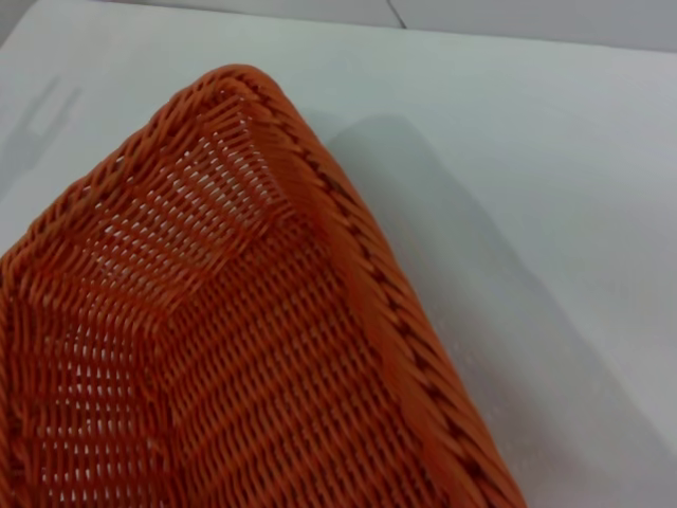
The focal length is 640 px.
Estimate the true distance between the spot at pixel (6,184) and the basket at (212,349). 0.357 metres
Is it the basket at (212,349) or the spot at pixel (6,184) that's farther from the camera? the spot at pixel (6,184)
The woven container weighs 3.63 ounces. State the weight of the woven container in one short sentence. The woven container weighs 3.63 ounces.
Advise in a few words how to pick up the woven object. Grip it by the rim.
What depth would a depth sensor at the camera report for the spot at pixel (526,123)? 0.328 metres
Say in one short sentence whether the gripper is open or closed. The gripper isn't visible in the photo, so I can't tell.
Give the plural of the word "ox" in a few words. The plural is "oxen".
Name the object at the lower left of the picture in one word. Basket
